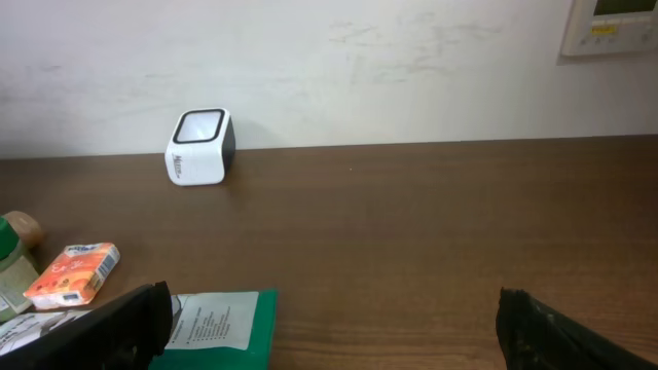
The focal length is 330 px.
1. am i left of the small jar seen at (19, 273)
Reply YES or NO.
NO
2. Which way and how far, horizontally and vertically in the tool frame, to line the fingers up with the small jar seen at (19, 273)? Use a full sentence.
In the gripper's frame, pointing the fingers straight at the small jar seen at (19, 273) calls for a shift of 29.0 centimetres left and 13.5 centimetres down.
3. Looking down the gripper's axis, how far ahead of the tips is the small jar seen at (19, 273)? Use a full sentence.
Moving straight along its axis, the tool tip reaches the level of the small jar seen at (19, 273) after 17.4 centimetres.
